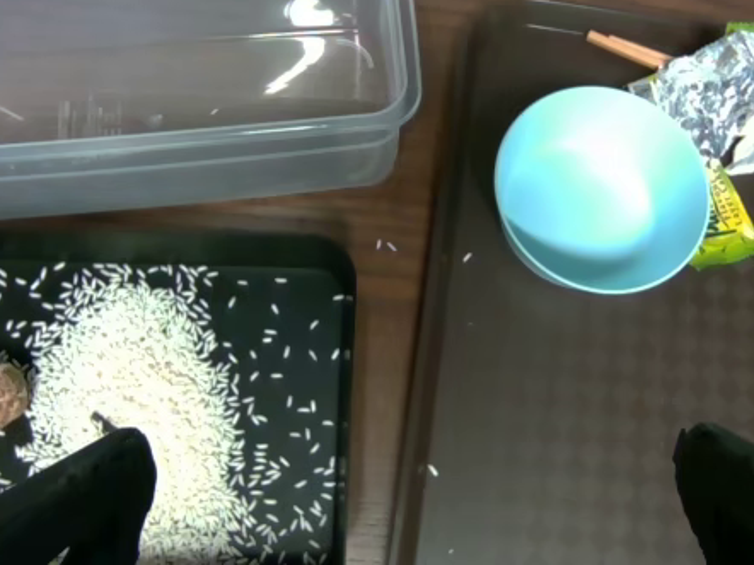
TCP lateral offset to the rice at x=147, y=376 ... 6.0 in left
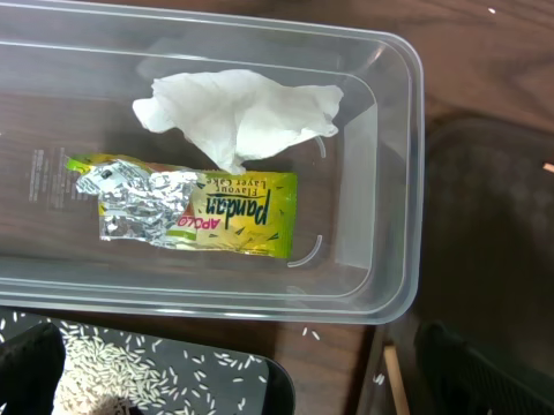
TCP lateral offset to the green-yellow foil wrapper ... 1.2 in left
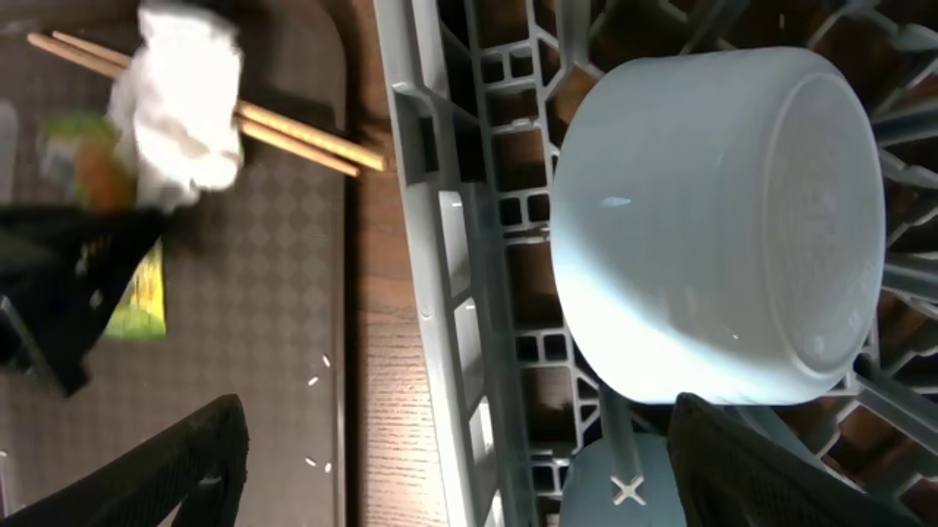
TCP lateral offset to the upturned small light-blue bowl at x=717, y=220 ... 2.3 in right
